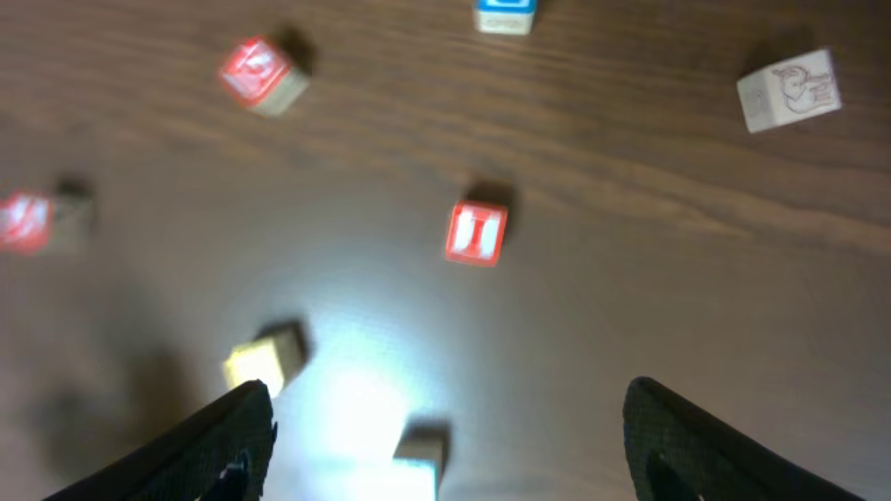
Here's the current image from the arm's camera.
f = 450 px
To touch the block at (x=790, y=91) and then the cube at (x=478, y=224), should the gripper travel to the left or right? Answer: left
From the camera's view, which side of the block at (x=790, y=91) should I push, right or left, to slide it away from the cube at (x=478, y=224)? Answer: left
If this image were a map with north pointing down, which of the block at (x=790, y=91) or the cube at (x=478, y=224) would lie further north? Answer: the cube
